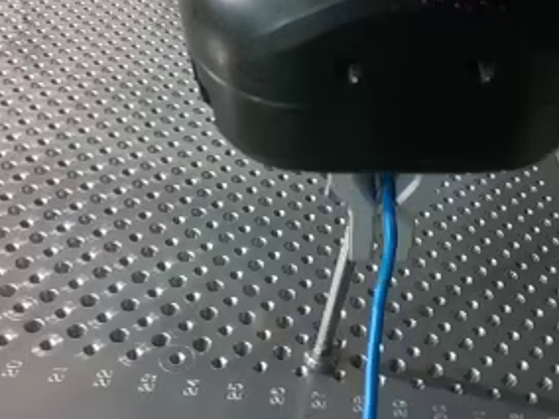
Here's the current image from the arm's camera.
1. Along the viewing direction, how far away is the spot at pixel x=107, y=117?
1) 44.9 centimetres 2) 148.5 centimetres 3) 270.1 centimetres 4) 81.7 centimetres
1
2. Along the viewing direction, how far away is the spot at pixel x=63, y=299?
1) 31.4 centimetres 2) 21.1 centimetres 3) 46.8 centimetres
1
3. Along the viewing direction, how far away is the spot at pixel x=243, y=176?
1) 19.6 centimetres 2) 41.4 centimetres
2
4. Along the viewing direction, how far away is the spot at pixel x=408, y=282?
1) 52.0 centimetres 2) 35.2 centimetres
2
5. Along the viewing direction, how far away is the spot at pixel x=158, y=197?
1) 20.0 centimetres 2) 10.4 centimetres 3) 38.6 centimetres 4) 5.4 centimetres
3
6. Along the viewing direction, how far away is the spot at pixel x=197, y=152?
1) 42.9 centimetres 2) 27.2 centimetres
1
